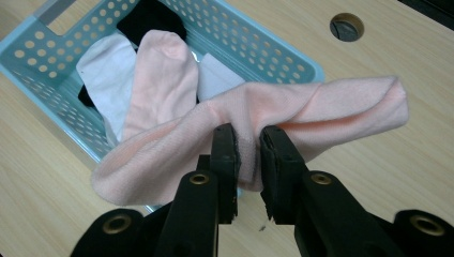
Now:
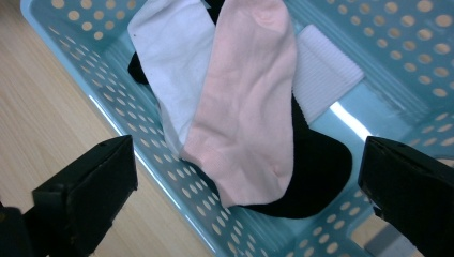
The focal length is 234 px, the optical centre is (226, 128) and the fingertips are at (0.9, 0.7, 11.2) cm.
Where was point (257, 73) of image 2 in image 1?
[169, 88]
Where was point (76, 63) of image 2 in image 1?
[36, 93]
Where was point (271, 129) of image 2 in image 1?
[179, 121]
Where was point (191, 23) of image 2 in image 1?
[123, 59]
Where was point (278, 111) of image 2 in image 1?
[186, 111]
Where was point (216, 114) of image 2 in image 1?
[140, 117]
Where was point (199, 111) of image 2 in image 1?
[128, 117]
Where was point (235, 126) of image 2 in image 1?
[154, 124]
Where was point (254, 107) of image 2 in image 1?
[168, 110]
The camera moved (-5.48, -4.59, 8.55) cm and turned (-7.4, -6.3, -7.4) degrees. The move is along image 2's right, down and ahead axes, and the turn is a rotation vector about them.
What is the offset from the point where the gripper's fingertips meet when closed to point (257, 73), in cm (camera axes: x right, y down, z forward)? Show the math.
Same point in image 1: (169, 88)
Lens distortion: small
Without the rotation = (169, 88) rotated by (7.4, 6.3, 7.4) degrees = (202, 52)
Parallax in x = 202 - 257 = -55 px
Pixels from centre = 202 - 226 = -24 px
Depth = (focal length * move right - pixels from centre * move ahead) / parallax = (234 * (-5.48) - (-24) * 8.55) / (-55) = (-1282.32 - (-205.2)) / (-55) = -1077.12 / (-55) = 19.6 cm
Right of the camera = (x - centre x) * depth / focal length = (257 - 226) * 19.6 / 234 = 2.6 cm
Down from the camera = (y - centre y) * depth / focal length = (73 - 128) * 19.6 / 234 = -4.6 cm
From the fingertips = (right, down, depth) - fingertips = (2.6, -4.6, 19.6) - (0.9, 0.7, 11.2) = (1.7, -5.3, 8.4) cm
Between the fingers? no
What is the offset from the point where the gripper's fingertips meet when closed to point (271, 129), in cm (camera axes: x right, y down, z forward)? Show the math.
Same point in image 1: (179, 121)
Lens distortion: small
Without the rotation = (179, 121) rotated by (7.4, 6.3, 7.4) degrees = (208, 86)
Parallax in x = 208 - 271 = -63 px
Pixels from centre = 208 - 226 = -18 px
Depth = (focal length * move right - pixels from centre * move ahead) / parallax = (234 * (-5.48) - (-18) * 8.55) / (-63) = (-1282.32 - (-153.9)) / (-63) = -1128.42 / (-63) = 17.9 cm
Right of the camera = (x - centre x) * depth / focal length = (271 - 226) * 17.9 / 234 = 3.4 cm
Down from the camera = (y - centre y) * depth / focal length = (129 - 128) * 17.9 / 234 = 0.1 cm
From the fingertips = (right, down, depth) - fingertips = (3.4, 0.1, 17.9) - (0.9, 0.7, 11.2) = (2.5, -0.6, 6.7) cm
Between the fingers? no
